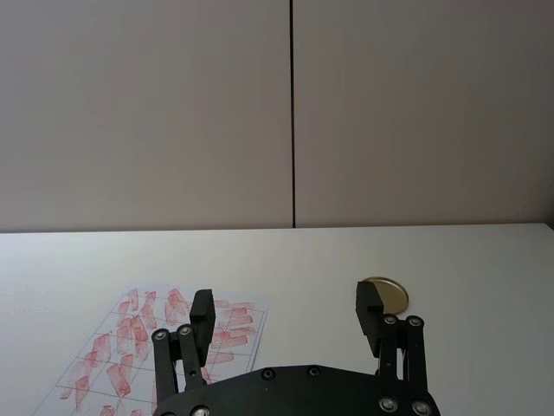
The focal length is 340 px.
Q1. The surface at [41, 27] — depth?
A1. Close to 436 mm.

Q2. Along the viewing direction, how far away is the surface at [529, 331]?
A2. Looks like 385 mm.

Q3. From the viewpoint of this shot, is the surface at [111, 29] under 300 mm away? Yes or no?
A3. No

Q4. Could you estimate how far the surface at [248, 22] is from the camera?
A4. Somewhere near 418 mm.

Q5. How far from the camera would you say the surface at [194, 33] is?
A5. Somewhere near 428 mm.

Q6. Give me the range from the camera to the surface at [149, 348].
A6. Estimated at 386 mm.

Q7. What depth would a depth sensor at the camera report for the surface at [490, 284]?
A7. I'd say 443 mm.

